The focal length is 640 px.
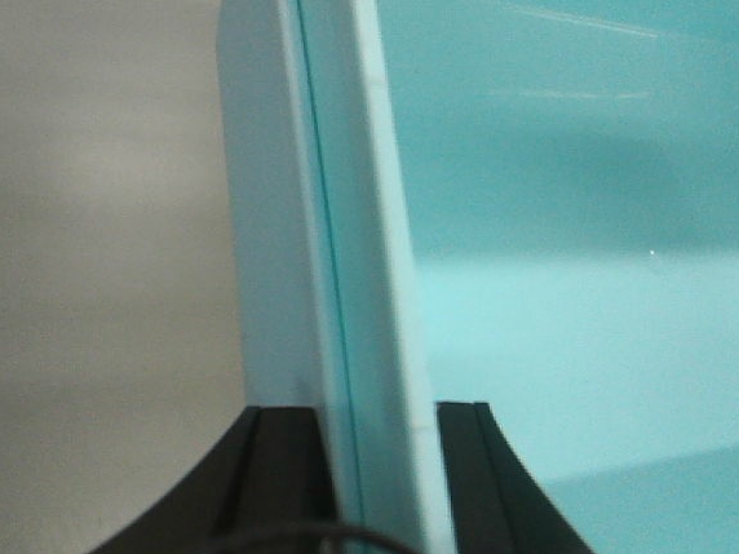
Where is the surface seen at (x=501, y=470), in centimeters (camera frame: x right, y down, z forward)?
(1.8, 2.6, 8.7)

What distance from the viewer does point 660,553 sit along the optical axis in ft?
0.739

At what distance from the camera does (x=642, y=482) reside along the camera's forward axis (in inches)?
8.89

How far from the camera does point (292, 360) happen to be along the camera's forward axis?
13.5 cm

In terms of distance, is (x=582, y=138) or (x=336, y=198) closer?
(x=336, y=198)

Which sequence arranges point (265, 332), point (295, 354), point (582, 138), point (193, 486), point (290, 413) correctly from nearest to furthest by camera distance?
point (193, 486) < point (290, 413) < point (295, 354) < point (265, 332) < point (582, 138)

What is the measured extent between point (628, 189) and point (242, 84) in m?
0.146

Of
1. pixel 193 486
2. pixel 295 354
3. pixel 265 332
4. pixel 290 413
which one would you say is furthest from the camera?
pixel 265 332

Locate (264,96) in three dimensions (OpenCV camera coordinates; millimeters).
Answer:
(-26, -44, 154)

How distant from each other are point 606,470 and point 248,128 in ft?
0.544

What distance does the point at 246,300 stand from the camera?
0.263m

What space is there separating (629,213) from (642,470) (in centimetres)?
9.1

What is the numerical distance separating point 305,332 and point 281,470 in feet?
0.112

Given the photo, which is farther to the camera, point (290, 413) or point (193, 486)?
point (290, 413)

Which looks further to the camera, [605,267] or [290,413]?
[605,267]

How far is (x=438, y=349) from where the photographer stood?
225 millimetres

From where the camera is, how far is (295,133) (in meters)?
0.119

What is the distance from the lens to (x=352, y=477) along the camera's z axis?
97mm

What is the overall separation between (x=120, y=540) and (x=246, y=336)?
0.217 metres

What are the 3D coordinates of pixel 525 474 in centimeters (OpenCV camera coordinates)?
(2.1, 2.7, 8.8)

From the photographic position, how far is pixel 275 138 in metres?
0.140

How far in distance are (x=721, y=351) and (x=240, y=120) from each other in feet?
0.632

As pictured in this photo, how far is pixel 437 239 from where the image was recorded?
22.5 centimetres
